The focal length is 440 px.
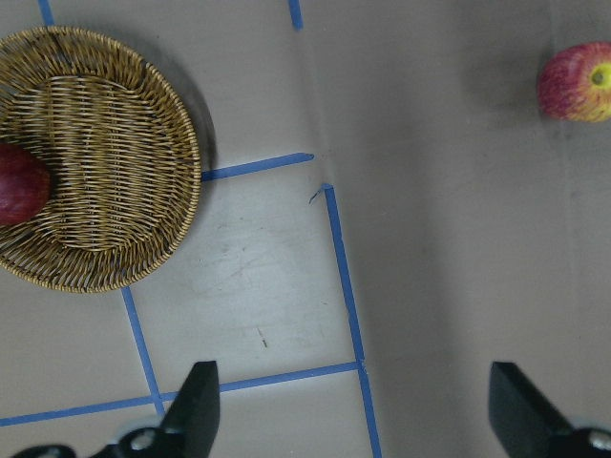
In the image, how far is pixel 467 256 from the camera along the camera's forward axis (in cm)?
46.8

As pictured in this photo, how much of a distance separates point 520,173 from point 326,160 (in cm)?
19.7

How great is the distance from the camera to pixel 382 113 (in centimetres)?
44.4

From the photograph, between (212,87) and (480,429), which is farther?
(480,429)

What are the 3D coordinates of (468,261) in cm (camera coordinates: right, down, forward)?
(16.9, 3.6, 46.9)

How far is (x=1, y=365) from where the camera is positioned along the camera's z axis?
514 millimetres

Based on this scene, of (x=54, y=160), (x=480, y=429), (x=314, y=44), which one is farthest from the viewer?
(x=480, y=429)

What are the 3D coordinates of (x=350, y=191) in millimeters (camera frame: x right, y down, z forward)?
(43, -39, 462)

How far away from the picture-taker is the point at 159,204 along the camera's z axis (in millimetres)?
471

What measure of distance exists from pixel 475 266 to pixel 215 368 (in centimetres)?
38.6

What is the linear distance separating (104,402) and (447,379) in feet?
1.311

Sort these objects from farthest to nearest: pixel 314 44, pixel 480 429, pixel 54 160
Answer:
pixel 480 429 > pixel 54 160 > pixel 314 44

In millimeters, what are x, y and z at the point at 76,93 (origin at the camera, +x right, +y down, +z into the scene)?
(-238, -137, 450)

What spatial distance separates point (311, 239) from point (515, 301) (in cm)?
22.7

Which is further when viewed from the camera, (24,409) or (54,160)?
(24,409)

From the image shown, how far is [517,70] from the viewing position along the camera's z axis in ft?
1.412

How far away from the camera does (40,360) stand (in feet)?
1.678

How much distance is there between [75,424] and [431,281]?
451 millimetres

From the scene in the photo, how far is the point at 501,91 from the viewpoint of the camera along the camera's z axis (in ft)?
1.424

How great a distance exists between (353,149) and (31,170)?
0.317 meters

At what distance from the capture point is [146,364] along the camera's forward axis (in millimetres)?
509

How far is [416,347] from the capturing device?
0.493 meters

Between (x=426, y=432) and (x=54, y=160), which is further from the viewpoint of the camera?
(x=426, y=432)
